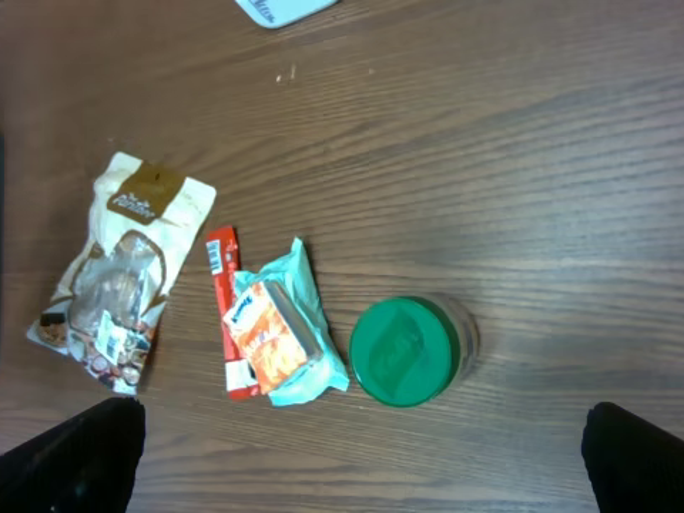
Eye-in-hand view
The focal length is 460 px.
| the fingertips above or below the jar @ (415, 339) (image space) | below |
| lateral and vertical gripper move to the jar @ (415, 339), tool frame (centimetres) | right 3, then down 9 |
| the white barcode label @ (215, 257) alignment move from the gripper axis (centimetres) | left 14, then down 11 |
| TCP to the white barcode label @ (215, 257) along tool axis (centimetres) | 32 |
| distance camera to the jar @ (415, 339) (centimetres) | 27 |
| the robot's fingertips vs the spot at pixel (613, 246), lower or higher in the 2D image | lower |
